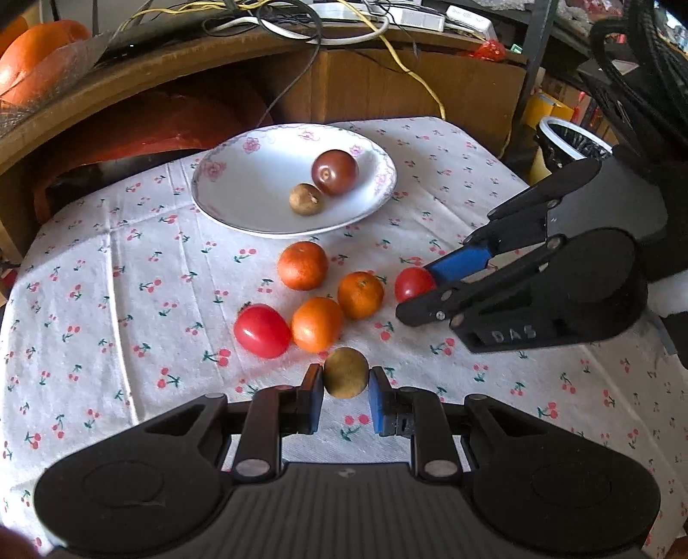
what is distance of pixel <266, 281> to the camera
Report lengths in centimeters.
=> Roughly 22.4 cm.
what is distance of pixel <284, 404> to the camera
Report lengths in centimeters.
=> Roughly 10.4 cm.
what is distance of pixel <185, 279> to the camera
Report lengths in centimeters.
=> Roughly 21.8 cm.
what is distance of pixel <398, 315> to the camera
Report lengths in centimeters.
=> Roughly 19.5 cm.
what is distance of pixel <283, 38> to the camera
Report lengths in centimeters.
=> Roughly 23.4 cm.
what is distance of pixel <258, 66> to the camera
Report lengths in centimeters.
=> Roughly 44.1 cm.
